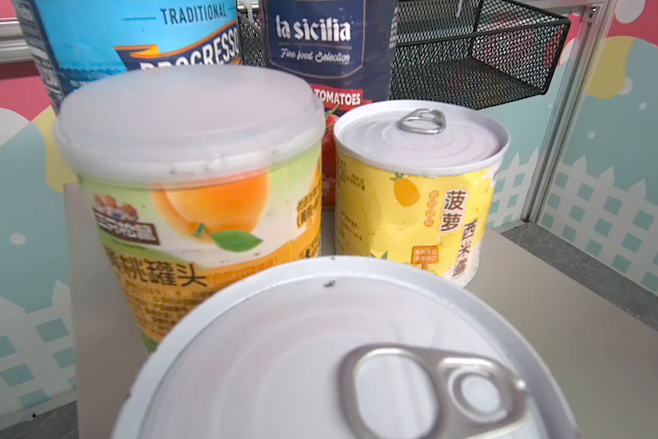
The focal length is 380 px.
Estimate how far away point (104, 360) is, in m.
0.146
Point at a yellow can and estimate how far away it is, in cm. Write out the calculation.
Pixel: (420, 152)
Endpoints: (337, 165), (490, 203)
Size in the image = √((490 - 337)² + (203 - 165)²) = 158 px
Actual size ≈ 6.4 cm
Depth = focal length × actual size / size in the image = 380 × 6.4 / 158 = 15.4 cm
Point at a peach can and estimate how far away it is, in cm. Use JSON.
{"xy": [191, 149], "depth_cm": 8.9}
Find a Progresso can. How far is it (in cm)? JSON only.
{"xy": [104, 20], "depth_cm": 12.9}
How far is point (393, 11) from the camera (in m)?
0.194
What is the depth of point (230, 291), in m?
0.086
